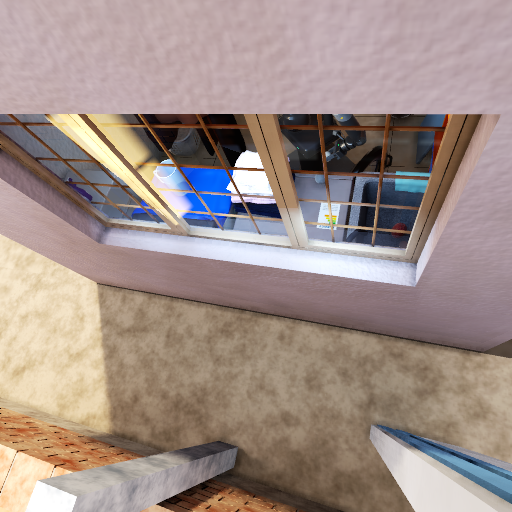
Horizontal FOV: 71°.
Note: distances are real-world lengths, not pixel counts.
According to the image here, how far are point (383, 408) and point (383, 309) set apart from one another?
0.768 meters

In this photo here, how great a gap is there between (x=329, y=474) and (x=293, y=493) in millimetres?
244

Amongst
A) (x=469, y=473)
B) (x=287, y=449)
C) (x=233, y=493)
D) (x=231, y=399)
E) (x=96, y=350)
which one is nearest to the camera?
(x=469, y=473)

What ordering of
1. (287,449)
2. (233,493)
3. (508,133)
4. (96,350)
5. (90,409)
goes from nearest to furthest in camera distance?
(508,133)
(233,493)
(287,449)
(90,409)
(96,350)

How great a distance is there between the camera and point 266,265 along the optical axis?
1.637 m

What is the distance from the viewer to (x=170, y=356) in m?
2.675

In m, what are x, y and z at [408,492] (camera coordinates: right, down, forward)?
(0.282, 0.438, 0.666)

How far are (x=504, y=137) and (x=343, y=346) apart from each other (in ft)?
6.382

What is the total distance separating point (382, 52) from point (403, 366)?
2.129 meters

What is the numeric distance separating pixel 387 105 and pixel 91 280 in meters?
3.019

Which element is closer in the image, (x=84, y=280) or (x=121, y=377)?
(x=121, y=377)

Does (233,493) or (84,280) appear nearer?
(233,493)

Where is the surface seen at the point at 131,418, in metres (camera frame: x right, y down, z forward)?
(-0.887, 1.158, 2.566)

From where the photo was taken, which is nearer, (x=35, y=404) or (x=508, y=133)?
(x=508, y=133)

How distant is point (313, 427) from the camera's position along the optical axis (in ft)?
7.429

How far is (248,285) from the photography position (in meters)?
2.019

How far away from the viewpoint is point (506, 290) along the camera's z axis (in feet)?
4.177

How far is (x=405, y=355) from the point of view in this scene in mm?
2297

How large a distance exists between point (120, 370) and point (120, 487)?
169.5 cm

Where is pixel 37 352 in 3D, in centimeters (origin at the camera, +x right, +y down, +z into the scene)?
(-180.2, 79.6, 296.8)

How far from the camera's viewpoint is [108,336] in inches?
112.84

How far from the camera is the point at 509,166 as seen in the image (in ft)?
2.340

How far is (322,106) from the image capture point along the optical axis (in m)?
0.680
